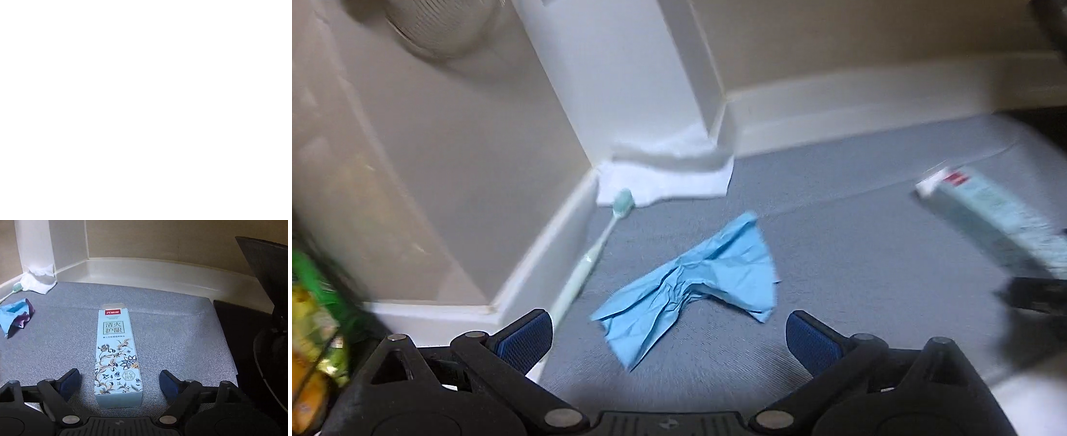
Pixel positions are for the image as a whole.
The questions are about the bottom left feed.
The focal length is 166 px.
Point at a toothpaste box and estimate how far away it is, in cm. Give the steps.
Location: (117, 355)
Endpoints: (95, 356), (136, 355)
Size in the image = √((136 − 95)² + (356 − 355)²) = 41 px
Real size ≈ 3.5 cm
Distance from the camera = focal length × real size ÷ size in the image = 166 × 3.5 ÷ 41 = 14.2 cm
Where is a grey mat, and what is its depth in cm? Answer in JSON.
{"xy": [176, 329], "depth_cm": 22.0}
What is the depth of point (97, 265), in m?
0.473
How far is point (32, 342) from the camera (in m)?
0.212
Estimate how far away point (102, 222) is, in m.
0.403
